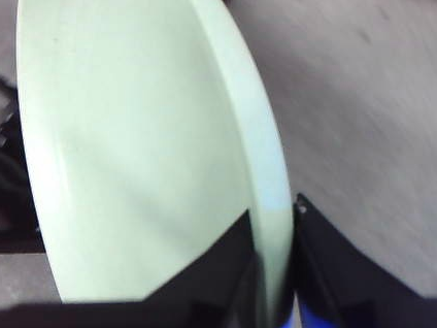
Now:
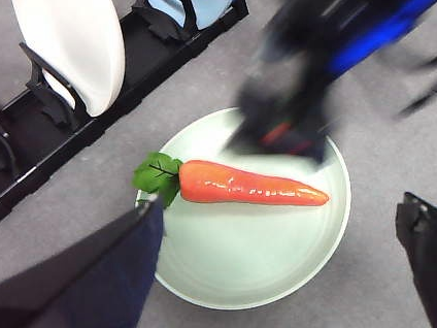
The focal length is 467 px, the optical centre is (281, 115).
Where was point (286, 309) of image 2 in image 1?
out of view
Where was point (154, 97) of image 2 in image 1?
hidden
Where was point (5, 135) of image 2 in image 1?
hidden
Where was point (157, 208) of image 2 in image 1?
on the gripper
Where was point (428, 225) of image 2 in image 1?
on the gripper
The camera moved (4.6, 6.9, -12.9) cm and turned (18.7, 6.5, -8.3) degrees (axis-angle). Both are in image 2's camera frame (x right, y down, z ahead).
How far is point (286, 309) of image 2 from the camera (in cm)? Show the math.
In image 1: out of view, so can't triangulate
Depth ≈ 39.3 cm
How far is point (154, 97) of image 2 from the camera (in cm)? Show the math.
In image 1: hidden, so can't triangulate
Depth ≈ 54.3 cm
